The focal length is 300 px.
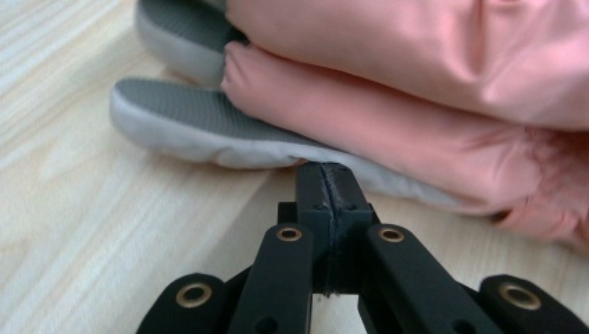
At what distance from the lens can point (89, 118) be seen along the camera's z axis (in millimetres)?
124

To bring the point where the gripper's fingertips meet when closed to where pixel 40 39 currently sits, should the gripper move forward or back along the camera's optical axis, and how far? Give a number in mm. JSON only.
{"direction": "forward", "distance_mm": 23}

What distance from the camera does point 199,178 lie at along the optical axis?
0.395 feet

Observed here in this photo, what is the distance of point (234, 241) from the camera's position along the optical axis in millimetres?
113

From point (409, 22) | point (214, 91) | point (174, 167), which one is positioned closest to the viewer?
point (409, 22)

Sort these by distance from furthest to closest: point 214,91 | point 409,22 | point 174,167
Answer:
point 174,167, point 214,91, point 409,22

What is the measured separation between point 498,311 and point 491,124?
0.055 metres

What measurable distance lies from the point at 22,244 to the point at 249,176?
8.2 centimetres

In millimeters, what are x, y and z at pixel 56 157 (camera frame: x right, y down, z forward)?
(-93, -4, 117)

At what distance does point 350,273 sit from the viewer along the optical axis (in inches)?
3.07

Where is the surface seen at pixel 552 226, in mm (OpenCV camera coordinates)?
(100, 23, 117)

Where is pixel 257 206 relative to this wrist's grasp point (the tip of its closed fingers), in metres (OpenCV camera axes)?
(-0.024, 0.008, 0.006)

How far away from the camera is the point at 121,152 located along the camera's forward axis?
121 mm

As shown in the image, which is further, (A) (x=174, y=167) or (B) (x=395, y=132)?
(A) (x=174, y=167)

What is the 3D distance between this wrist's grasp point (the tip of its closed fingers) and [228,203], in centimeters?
3.6

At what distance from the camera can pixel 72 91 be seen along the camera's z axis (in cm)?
12.8

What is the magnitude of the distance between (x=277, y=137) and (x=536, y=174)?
83mm

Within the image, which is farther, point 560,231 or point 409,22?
point 560,231

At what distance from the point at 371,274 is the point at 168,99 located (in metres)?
0.074

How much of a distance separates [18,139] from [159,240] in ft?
0.230

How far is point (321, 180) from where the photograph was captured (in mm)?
89

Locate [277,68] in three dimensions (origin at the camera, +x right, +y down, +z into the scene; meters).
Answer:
(-0.005, -0.029, 0.088)

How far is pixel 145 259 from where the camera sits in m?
0.107

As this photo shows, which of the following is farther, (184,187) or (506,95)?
(184,187)

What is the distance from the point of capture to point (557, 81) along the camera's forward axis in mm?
83

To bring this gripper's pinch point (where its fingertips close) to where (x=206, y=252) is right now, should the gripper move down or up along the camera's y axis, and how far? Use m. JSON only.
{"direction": "down", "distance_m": 0.024}

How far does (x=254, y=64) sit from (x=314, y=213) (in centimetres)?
4.6
